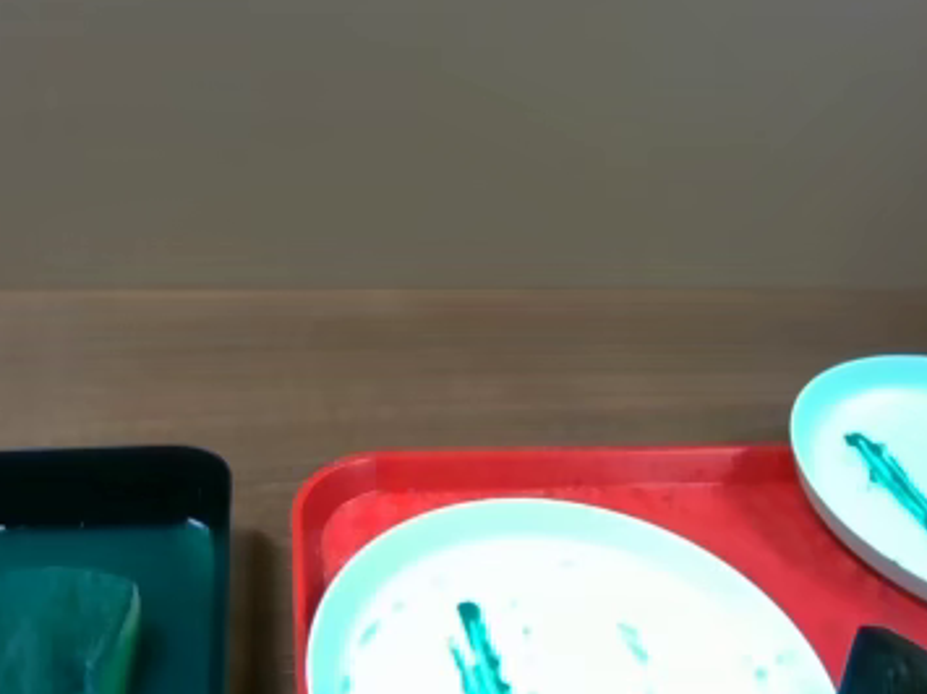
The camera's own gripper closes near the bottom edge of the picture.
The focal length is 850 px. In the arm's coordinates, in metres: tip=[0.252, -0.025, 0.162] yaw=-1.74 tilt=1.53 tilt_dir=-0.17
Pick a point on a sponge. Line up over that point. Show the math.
Sponge: pixel (58, 661)
Going straight down, the gripper lands: below the image
Gap right in the image ≈ -0.104 m
Gap up in the image ≈ 0.124 m
Image right, in the arm's axes = (cos(yaw), sin(yaw)) = (cos(-1.74), sin(-1.74)) = (-0.168, -0.986)
Image up, in the arm's axes = (-sin(yaw), cos(yaw)) = (0.986, -0.168)
Move = gap right × image right + gap up × image up = -0.104 × (-0.168, -0.986) + 0.124 × (0.986, -0.168) = (0.140, 0.082) m
New position = tip + move = (0.252, -0.025) + (0.140, 0.082) = (0.392, 0.057) m
Distance to move = √(0.140² + 0.082²) = 0.162 m
Lined up already (within 0.02 m)? 0.162 ≥ 0.02, so no
